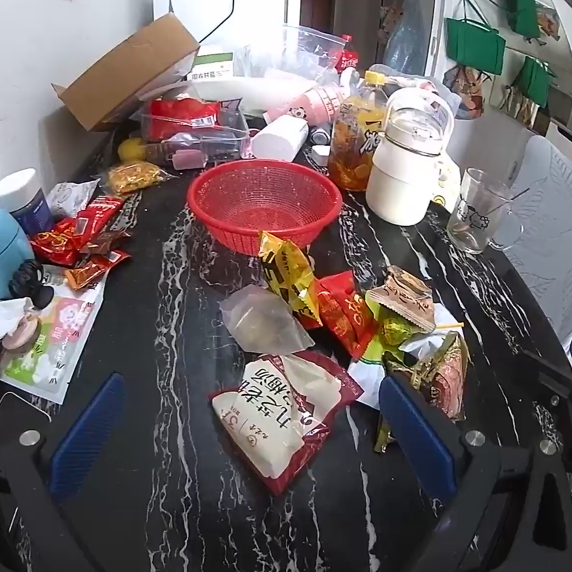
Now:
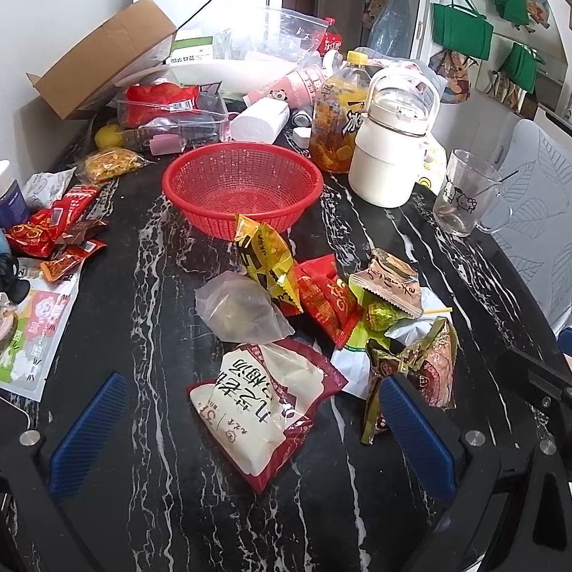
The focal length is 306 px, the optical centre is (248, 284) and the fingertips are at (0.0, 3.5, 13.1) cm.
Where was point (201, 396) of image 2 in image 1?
[224, 402]
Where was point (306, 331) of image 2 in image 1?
[324, 344]
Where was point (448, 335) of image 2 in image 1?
[459, 349]
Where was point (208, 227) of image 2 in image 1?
[231, 242]
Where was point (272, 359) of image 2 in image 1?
[292, 369]
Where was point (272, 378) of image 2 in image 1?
[292, 387]
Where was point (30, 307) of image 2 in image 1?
[54, 312]
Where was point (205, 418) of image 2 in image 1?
[227, 423]
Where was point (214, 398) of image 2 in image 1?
[237, 404]
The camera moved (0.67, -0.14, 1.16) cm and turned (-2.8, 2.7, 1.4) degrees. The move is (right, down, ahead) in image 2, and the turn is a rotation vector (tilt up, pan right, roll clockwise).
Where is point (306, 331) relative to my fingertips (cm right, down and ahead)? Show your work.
Match in image 1: (324, 344)
Lens distortion: small
Corrected for the turn = (324, 344) rotated by (2.8, -2.7, -1.4) degrees = (310, 326)
Parallax in y = 326 − 331 = -5 px, too small to triangulate
Depth by eye ≈ 26.2 cm
Right of the camera = (x − centre x) × depth ÷ focal length = (306 − 248) × 26.2 ÷ 306 = 5.0 cm
Down from the camera = (y − centre y) × depth ÷ focal length = (331 − 284) × 26.2 ÷ 306 = 4.0 cm
Offset = (right, down, depth) − fingertips = (5.0, 4.0, 26.2) − (0.0, 3.5, 13.1) = (5.0, 0.5, 13.1) cm
Between the fingers? no
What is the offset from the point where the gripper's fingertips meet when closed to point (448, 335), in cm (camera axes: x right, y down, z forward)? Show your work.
Match in image 1: (459, 349)
Lens distortion: too large to triangulate
Depth by eye ≈ 19.4 cm
Right of the camera ≈ 15.2 cm
Down from the camera ≈ 3.9 cm
Offset = (right, down, depth) − fingertips = (15.2, 3.9, 19.4) − (0.0, 3.5, 13.1) = (15.2, 0.4, 6.3) cm
Between the fingers? no
